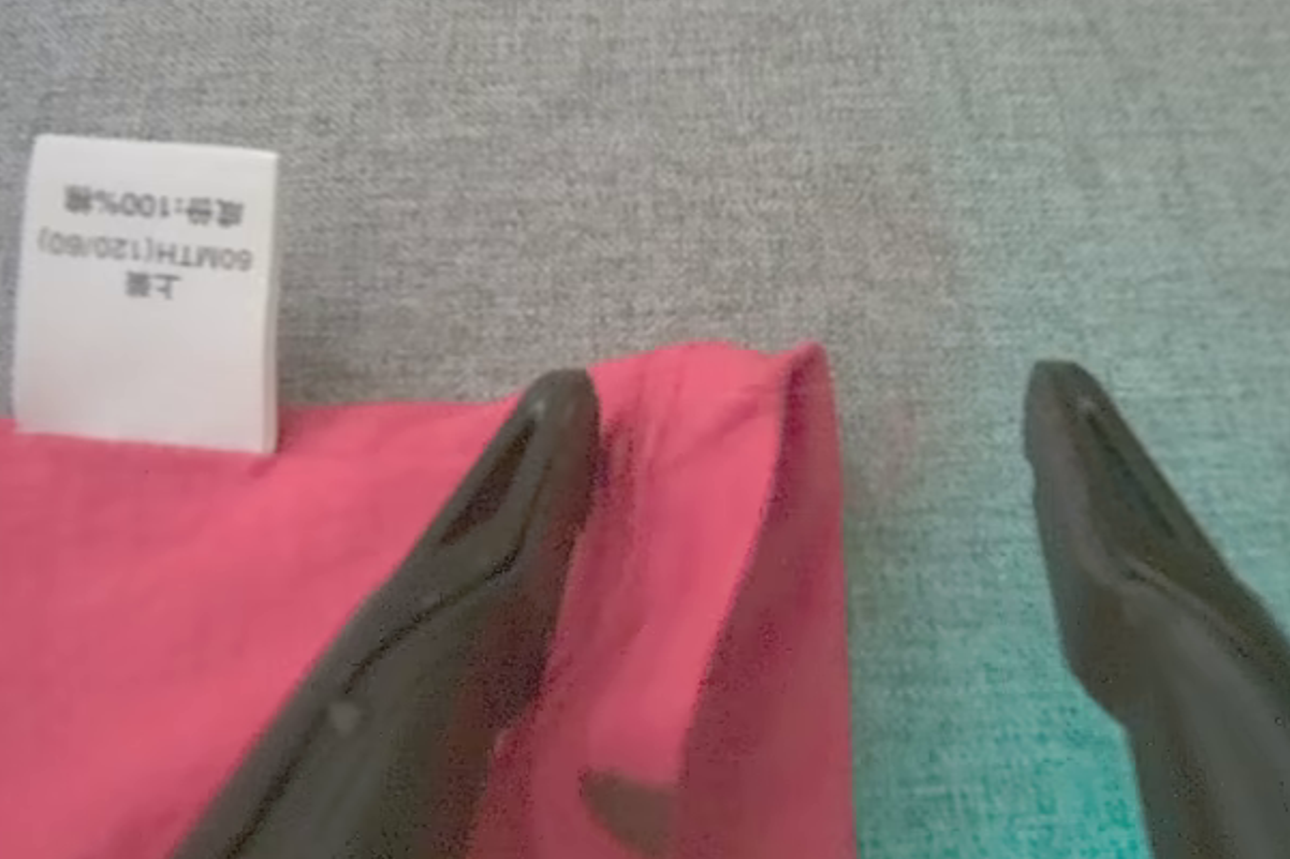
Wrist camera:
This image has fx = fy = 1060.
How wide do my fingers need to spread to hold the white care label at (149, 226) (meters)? 0.03
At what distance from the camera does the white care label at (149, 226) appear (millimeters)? 108
